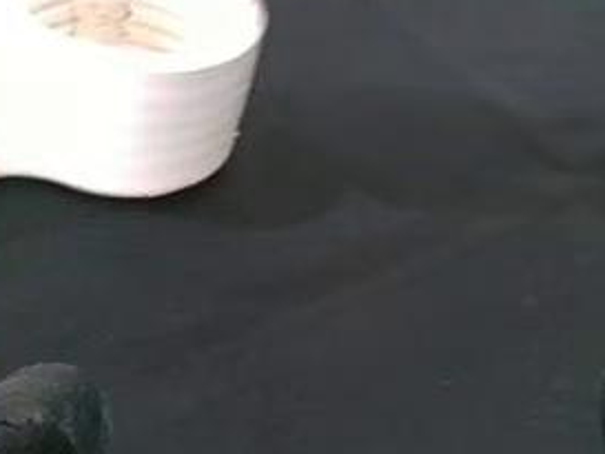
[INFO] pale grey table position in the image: Can't see any pale grey table
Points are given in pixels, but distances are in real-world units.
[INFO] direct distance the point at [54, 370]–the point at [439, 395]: 19.1 cm
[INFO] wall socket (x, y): Can't see any wall socket
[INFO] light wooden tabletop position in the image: Not visible
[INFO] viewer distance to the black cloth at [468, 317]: 29.6 cm
